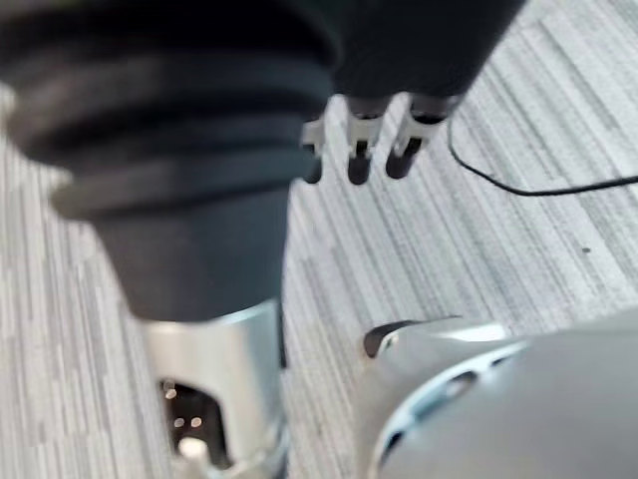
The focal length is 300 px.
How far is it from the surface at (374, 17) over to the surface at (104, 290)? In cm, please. About 102.0 centimetres.
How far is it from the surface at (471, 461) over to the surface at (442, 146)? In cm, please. About 56.5 centimetres.
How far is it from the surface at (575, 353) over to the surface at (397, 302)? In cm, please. About 39.8 centimetres.
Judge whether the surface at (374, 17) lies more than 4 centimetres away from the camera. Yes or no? yes
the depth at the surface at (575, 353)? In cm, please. Close to 16.4 centimetres.
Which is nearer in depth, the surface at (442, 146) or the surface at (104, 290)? The surface at (442, 146), I think.
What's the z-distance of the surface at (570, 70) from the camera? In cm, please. 52.2 centimetres, roughly.
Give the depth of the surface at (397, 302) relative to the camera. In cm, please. Its depth is about 56.0 centimetres.
